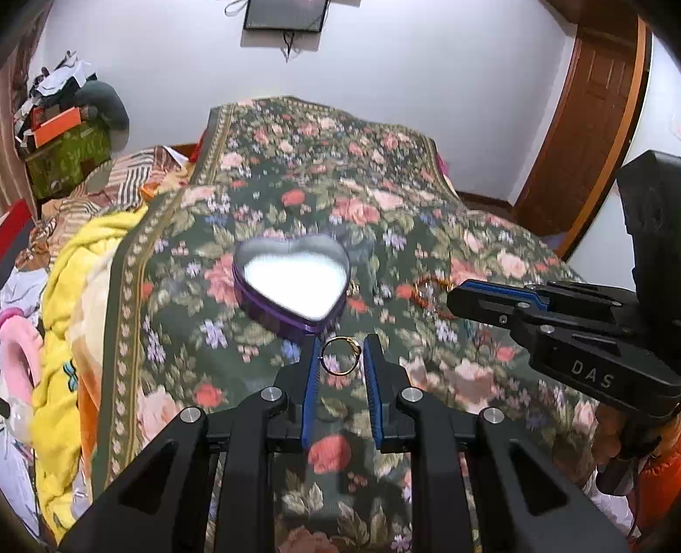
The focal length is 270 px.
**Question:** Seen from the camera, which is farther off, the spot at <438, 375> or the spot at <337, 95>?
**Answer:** I'd go with the spot at <337, 95>.

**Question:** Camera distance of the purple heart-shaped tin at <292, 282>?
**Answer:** Maybe 214 millimetres.

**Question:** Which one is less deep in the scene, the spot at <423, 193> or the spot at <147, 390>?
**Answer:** Pretty sure it's the spot at <147, 390>.

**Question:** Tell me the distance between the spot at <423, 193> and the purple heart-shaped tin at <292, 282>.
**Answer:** About 588 millimetres apart.

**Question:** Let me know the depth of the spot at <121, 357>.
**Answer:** About 173 millimetres.

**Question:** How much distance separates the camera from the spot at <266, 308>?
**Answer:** The spot at <266, 308> sits about 188 millimetres away.

